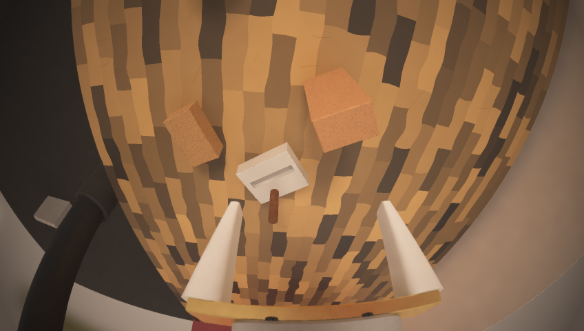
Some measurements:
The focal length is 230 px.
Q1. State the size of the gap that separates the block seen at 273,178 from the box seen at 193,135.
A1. 0.036 meters

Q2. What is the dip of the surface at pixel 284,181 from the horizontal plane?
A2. 0 deg

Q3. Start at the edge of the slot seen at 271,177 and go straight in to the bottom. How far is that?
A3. 0.006 meters

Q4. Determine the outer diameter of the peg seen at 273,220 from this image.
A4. 0.012 meters

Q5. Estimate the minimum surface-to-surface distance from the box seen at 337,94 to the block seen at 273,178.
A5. 0.060 meters

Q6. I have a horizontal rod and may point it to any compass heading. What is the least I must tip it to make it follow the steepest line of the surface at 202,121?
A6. 90 deg

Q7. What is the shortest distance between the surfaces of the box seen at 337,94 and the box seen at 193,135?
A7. 0.125 meters

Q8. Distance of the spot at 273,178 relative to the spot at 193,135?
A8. 0.117 meters

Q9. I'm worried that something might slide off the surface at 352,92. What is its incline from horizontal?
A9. 90 deg

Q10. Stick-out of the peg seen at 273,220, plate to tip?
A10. 0.052 meters

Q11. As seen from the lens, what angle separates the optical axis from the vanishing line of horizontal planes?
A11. 53 deg

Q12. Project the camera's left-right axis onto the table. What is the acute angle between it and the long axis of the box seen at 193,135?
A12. 70 deg

